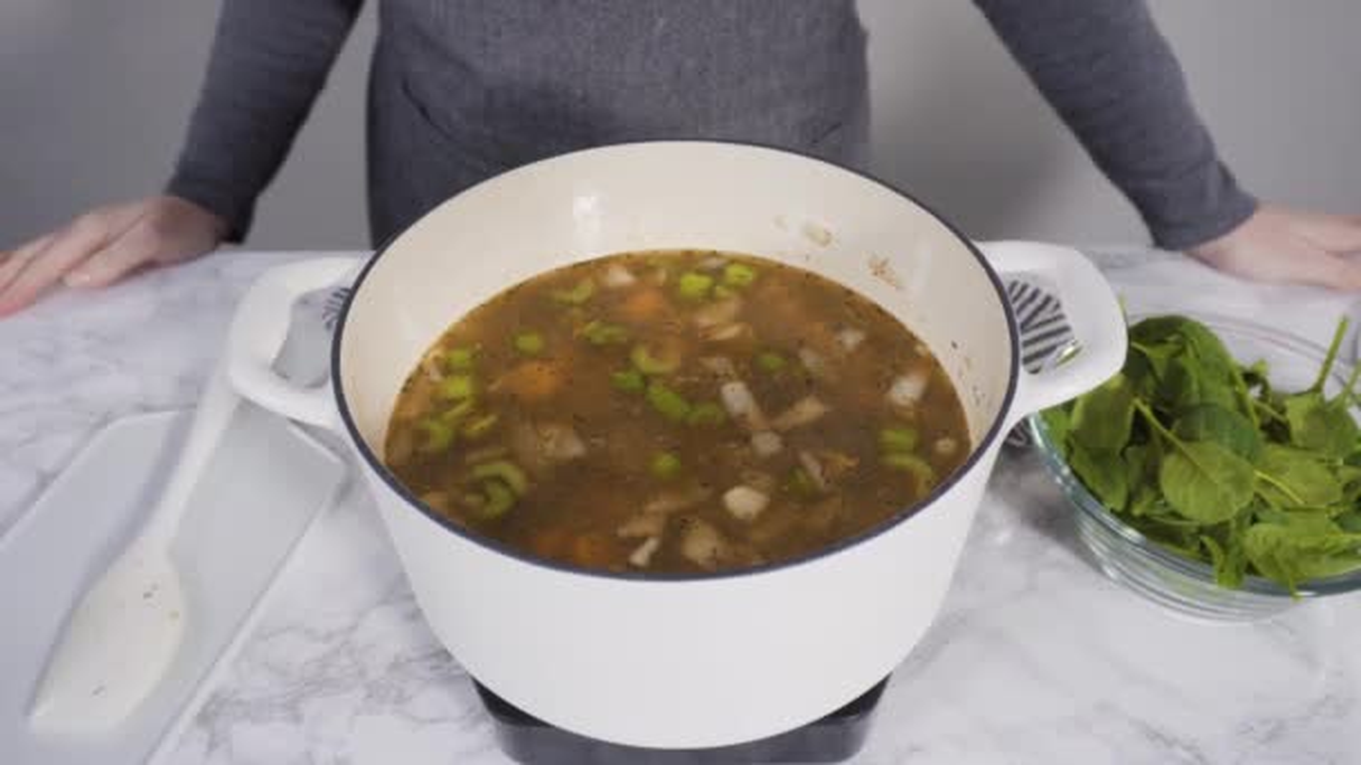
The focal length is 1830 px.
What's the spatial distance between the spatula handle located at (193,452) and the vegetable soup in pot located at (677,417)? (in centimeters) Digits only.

23.1

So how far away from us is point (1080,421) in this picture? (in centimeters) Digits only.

81.2

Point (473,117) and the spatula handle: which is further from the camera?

point (473,117)

